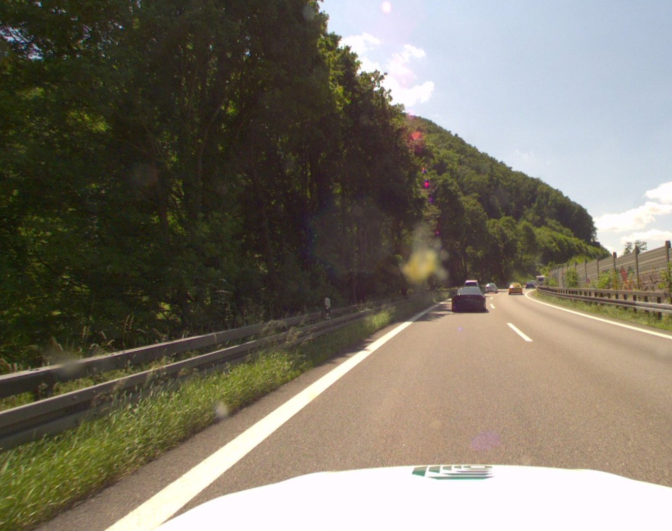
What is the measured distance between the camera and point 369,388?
23.7 feet

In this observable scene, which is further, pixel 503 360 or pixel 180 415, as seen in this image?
pixel 503 360

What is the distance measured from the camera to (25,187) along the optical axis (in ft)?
56.0

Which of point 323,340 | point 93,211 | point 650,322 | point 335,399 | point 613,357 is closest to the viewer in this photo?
point 335,399

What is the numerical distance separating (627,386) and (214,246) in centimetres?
1260

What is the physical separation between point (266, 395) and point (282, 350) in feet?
3.19

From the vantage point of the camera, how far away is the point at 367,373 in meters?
8.48

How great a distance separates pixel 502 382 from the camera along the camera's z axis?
278 inches

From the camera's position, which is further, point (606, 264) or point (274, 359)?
point (606, 264)

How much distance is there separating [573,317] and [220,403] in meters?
18.1

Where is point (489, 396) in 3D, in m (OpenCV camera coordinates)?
(2.05, 1.73, 6.26)

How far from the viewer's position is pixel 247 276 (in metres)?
18.8

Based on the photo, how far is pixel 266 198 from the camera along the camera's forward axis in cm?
3391

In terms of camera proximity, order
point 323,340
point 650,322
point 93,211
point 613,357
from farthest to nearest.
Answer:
1. point 93,211
2. point 650,322
3. point 323,340
4. point 613,357

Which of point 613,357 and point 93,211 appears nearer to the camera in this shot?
point 613,357

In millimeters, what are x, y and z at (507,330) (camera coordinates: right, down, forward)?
(5483, 2034, 14821)

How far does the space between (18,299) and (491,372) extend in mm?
13311

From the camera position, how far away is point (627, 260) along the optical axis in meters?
24.6

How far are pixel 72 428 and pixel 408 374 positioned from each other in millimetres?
5144

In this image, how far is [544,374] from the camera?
7.49m

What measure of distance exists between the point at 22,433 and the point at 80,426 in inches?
19.5

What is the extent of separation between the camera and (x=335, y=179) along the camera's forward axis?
33.4m

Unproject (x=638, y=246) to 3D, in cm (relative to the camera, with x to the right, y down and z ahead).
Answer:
(1588, -101, 2315)
